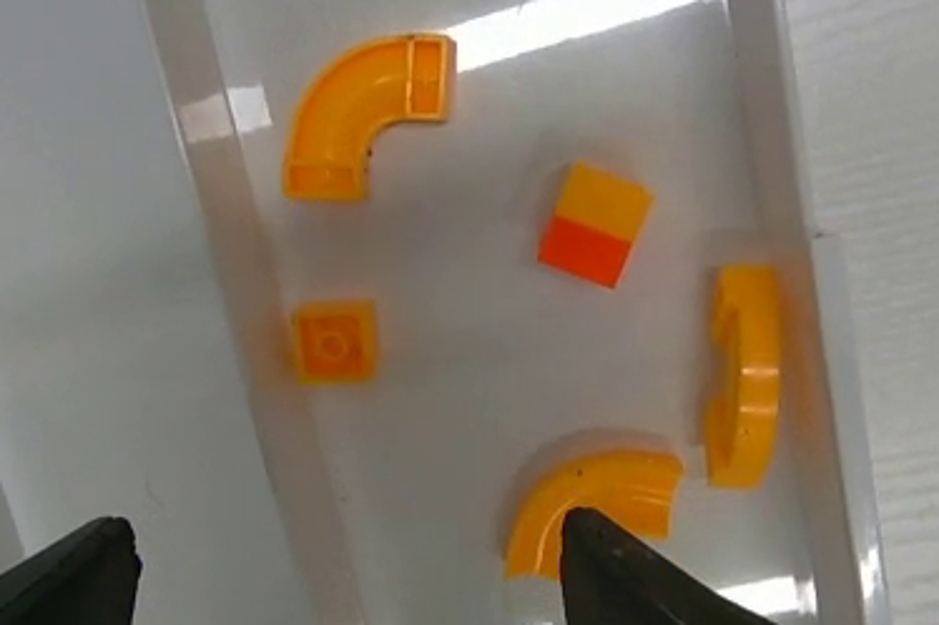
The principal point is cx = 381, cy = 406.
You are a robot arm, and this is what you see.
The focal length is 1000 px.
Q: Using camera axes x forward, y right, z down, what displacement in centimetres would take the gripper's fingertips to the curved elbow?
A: [4.6, 0.2, -7.8]
